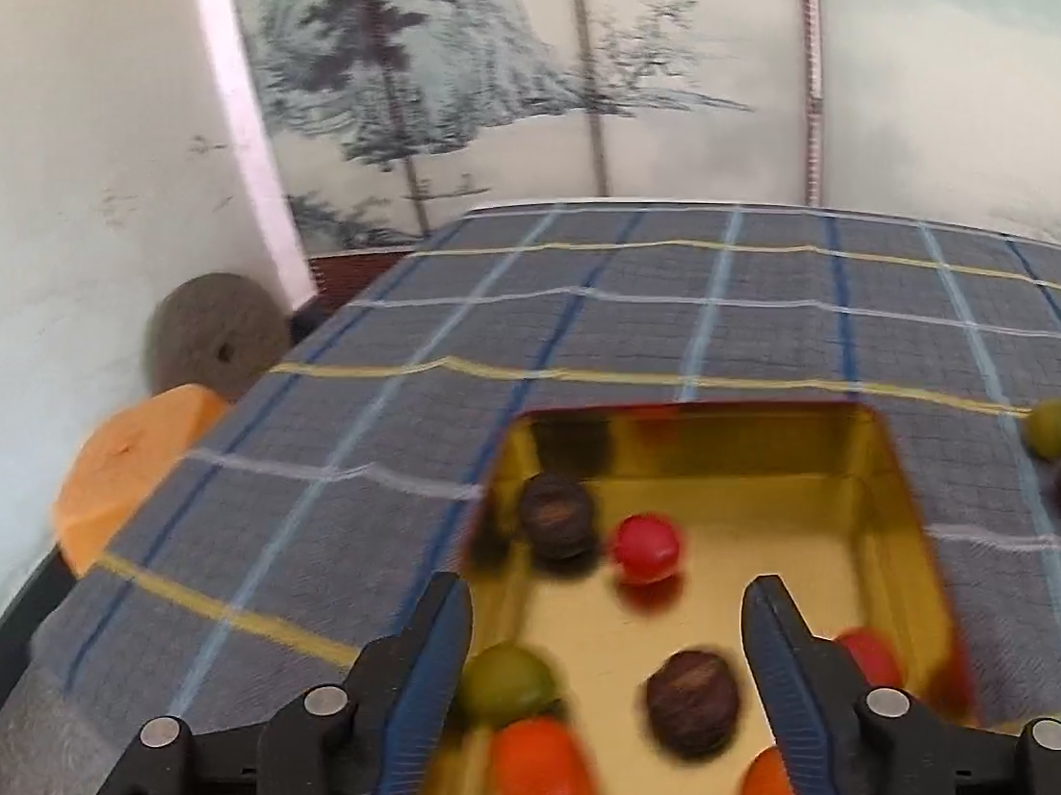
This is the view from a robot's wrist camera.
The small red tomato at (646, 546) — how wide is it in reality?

approximately 0.030 m

